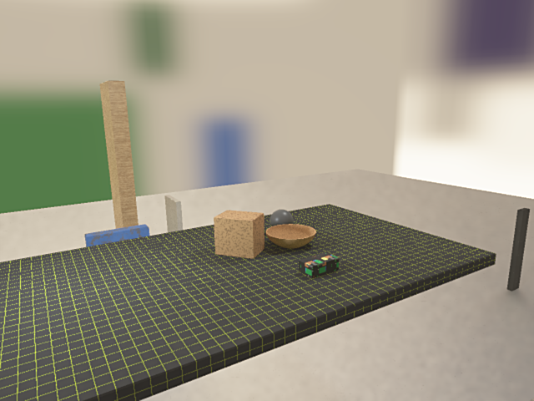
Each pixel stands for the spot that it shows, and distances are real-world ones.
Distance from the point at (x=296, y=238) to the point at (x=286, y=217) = 7.0 cm
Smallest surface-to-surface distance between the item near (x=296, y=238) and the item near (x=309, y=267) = 8.3 cm
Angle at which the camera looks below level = 13 deg
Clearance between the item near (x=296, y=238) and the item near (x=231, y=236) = 1.0 cm
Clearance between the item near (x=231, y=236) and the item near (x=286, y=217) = 10.8 cm
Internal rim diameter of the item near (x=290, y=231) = 12.3 cm
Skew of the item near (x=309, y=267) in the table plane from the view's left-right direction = 36 deg
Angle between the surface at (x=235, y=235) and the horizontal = 90 deg
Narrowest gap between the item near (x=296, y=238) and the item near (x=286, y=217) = 1.0 cm
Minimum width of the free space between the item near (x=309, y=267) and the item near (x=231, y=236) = 12.7 cm
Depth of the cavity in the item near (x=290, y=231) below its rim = 3.4 cm
